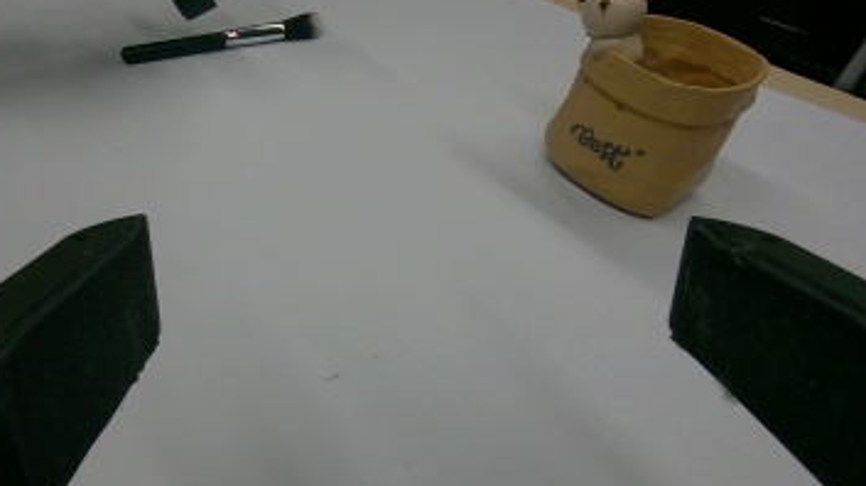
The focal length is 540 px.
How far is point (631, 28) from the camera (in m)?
0.240
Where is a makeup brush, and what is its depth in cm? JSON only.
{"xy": [300, 28], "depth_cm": 41.8}
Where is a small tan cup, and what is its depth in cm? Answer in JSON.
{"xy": [643, 121], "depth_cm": 24.3}
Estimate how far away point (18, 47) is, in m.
0.405
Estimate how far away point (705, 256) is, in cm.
8.3
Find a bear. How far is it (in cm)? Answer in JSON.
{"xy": [612, 6], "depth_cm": 23.6}
